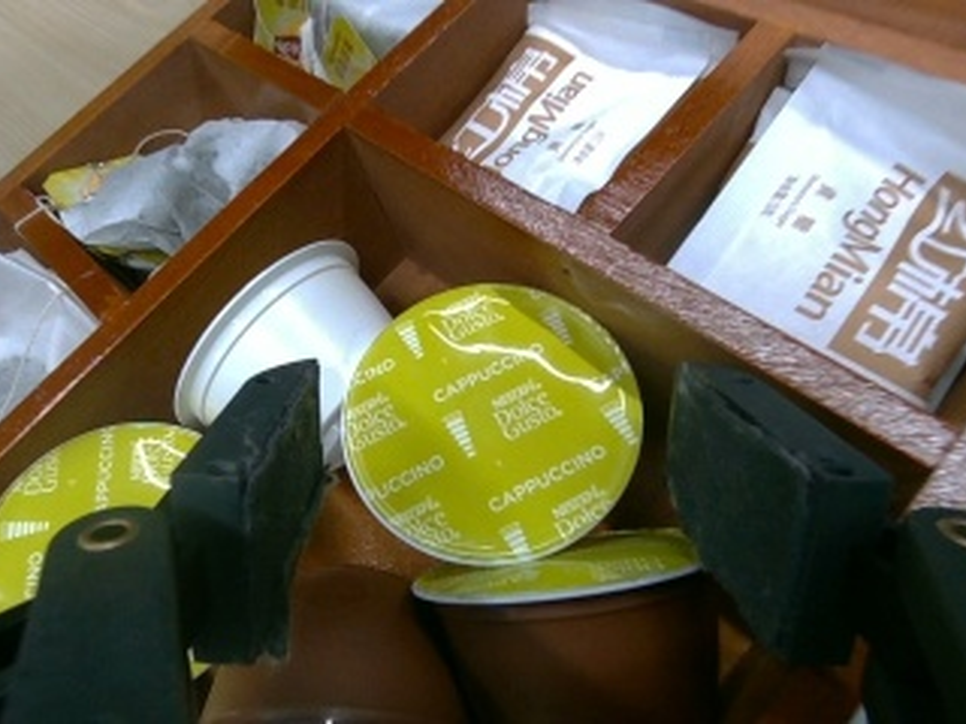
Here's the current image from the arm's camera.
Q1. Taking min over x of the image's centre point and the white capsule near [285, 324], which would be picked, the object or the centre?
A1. The object

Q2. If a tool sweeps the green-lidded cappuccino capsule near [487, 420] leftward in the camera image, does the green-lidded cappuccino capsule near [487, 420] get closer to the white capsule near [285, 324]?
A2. Yes

